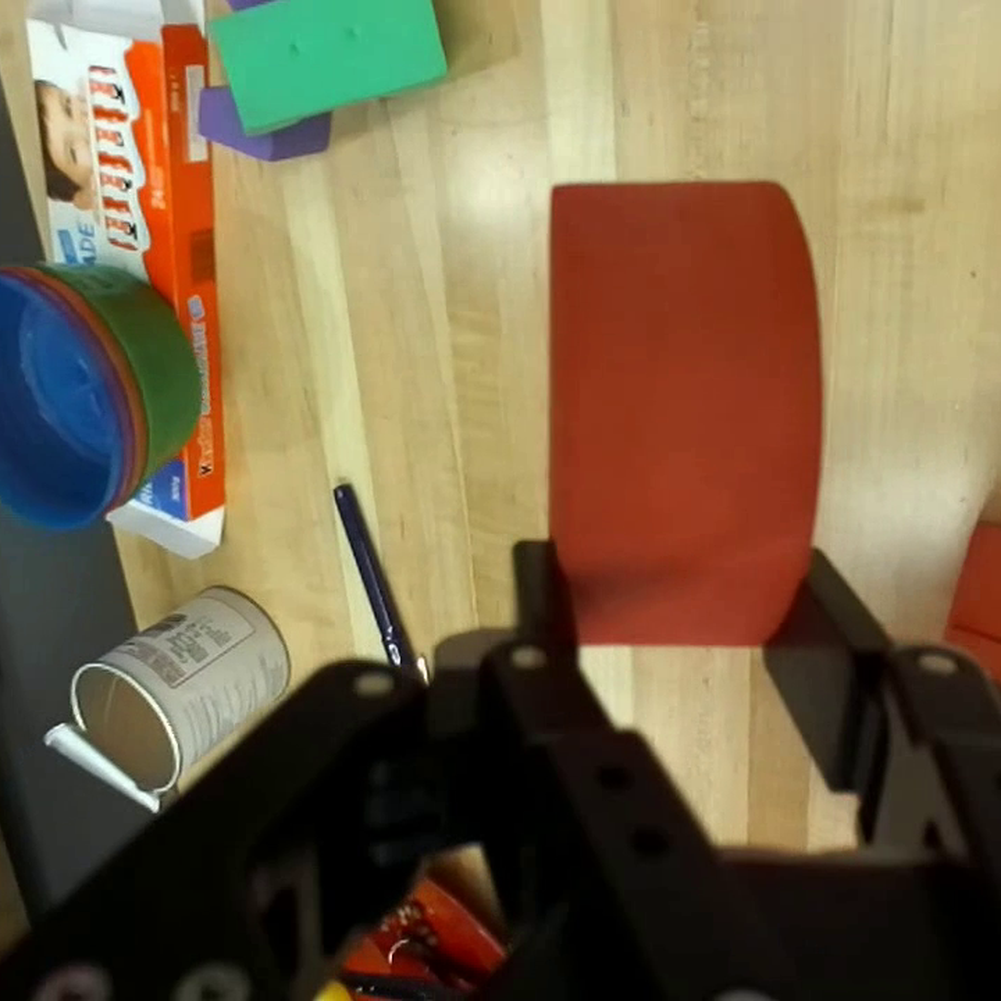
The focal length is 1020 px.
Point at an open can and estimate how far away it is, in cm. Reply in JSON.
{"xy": [200, 683], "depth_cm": 52.0}
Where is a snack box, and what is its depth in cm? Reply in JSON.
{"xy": [157, 238], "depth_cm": 45.7}
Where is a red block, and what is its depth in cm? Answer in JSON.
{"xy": [686, 403], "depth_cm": 14.5}
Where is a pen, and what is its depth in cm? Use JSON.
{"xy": [370, 569], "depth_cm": 49.9}
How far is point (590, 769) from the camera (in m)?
0.10
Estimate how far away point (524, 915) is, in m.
0.10
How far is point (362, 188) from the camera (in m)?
0.42
